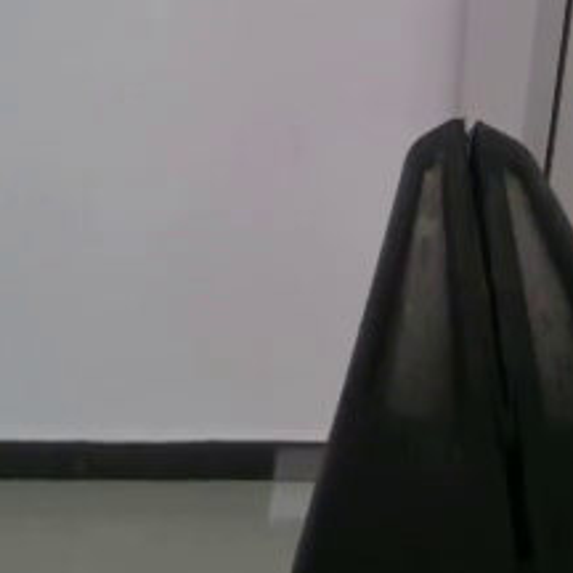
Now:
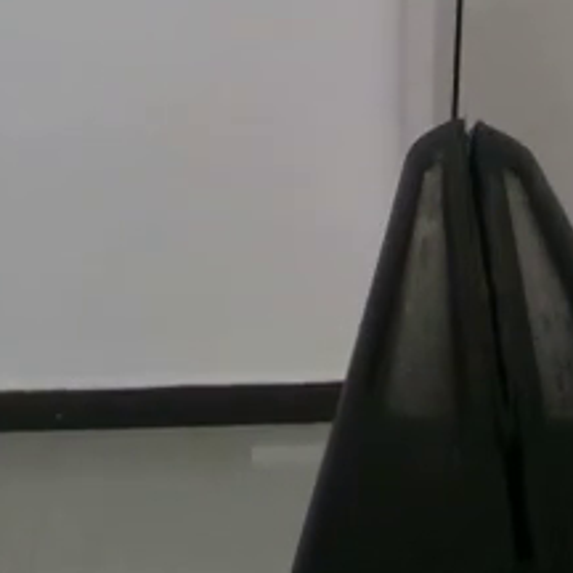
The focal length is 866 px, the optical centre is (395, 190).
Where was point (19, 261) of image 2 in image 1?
[40, 314]
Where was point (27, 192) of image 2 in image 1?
[49, 246]
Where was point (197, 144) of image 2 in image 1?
[232, 202]
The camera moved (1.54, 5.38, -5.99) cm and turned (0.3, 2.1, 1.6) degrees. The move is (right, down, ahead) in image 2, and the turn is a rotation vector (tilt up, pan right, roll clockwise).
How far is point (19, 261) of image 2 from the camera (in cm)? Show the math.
Same point in image 1: (40, 314)
Lens distortion: small
Without the rotation = (40, 314) rotated by (-0.3, -2.1, -1.6) degrees = (6, 331)
Shift in y = 331 - 261 = 70 px
Pixels from centre = 331 - 190 = 141 px
Depth = (focal length × move down - pixels from centre × move ahead) / shift = (866 × 5.38 - 141 × (-5.99)) / 70 = (4659.08 - (-844.59)) / 70 = 5503.67 / 70 = 78.6 cm
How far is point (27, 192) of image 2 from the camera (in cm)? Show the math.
Same point in image 1: (49, 246)
Lens distortion: small
Without the rotation = (49, 246) rotated by (-0.3, -2.1, -1.6) degrees = (13, 262)
Shift in y = 262 - 192 = 70 px
Pixels from centre = 262 - 190 = 72 px
Depth = (focal length × move down - pixels from centre × move ahead) / shift = (866 × 5.38 - 72 × (-5.99)) / 70 = (4659.08 - (-431.28)) / 70 = 5090.36 / 70 = 72.7 cm
